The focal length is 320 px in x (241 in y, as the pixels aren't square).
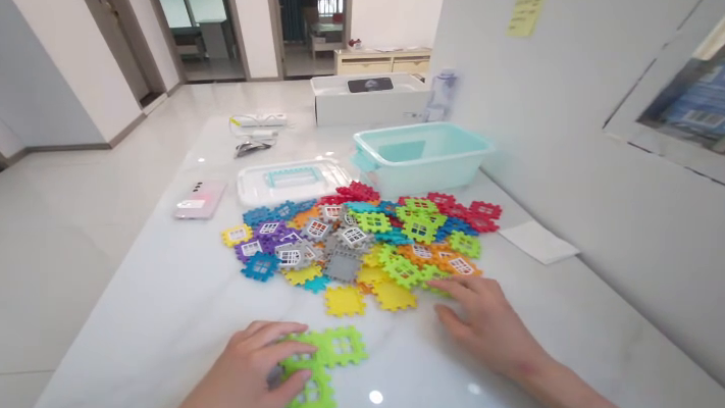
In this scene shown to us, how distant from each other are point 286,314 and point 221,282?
11.9 centimetres

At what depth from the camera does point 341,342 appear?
391mm

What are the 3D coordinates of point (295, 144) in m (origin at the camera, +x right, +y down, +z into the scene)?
(-0.185, -0.216, 0.841)

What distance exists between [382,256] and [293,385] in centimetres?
23.6

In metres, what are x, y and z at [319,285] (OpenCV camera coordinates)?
(-0.063, 0.152, 0.454)

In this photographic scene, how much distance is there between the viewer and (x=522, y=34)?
1.903 feet

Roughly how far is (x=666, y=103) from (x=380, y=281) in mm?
454

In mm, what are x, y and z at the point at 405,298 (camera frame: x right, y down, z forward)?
(54, 165, 446)

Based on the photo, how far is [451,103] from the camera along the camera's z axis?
33.25 inches

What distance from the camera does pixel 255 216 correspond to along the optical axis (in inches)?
22.28

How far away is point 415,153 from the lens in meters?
0.763

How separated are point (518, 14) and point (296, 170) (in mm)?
560

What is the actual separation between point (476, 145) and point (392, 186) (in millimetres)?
230

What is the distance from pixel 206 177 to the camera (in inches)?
27.01

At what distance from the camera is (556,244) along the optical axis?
22.31 inches

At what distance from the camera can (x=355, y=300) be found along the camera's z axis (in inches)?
17.25

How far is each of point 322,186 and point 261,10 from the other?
12.221 feet

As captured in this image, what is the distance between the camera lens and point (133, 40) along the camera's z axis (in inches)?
106.51
